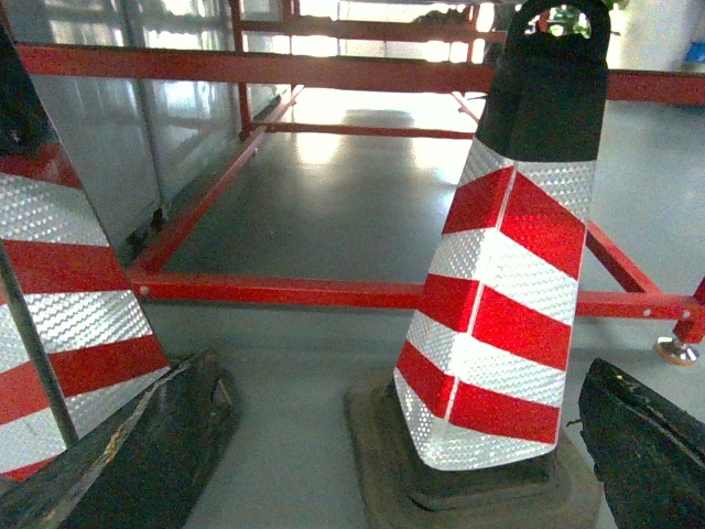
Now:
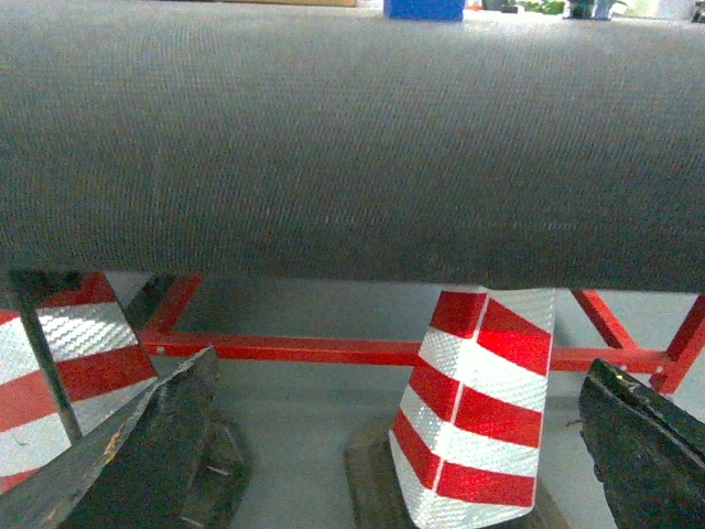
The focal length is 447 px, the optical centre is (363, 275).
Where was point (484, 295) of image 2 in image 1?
[510, 170]
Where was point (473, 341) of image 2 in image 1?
[496, 229]
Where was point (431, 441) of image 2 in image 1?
[443, 361]
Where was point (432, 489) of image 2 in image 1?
[444, 418]
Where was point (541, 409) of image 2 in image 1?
[570, 323]
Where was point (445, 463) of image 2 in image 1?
[460, 384]
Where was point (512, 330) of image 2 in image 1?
[542, 214]
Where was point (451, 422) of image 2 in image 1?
[468, 332]
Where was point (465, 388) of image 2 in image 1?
[485, 289]
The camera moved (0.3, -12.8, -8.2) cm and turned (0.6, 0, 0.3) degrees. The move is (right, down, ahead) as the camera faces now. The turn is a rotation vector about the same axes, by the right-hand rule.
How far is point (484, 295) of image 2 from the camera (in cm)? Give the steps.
Same point in image 1: (510, 170)
Lens distortion: small
With the camera's turn undone = (510, 170) rotated by (-0.6, 0, -0.3) degrees = (509, 174)
Disparity in y = 174 − 295 = -121 px
Pixels from centre = 174 − 275 = -101 px
Depth = (focal length × move down − pixels from centre × move ahead) ÷ disparity = (447 × (-12.8) − (-101) × (-8.2)) ÷ (-121) = (-5721.6 − 828.2) ÷ (-121) = -6549.8 ÷ (-121) = 54.1 cm
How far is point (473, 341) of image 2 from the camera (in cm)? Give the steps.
Same point in image 1: (496, 229)
Lens distortion: small
With the camera's turn undone = (496, 229) rotated by (-0.6, 0, -0.3) degrees = (496, 233)
Disparity in y = 233 − 341 = -108 px
Pixels from centre = 233 − 275 = -42 px
Depth = (focal length × move down − pixels from centre × move ahead) ÷ disparity = (447 × (-12.8) − (-42) × (-8.2)) ÷ (-108) = (-5721.6 − 344.4) ÷ (-108) = -6066 ÷ (-108) = 56.2 cm
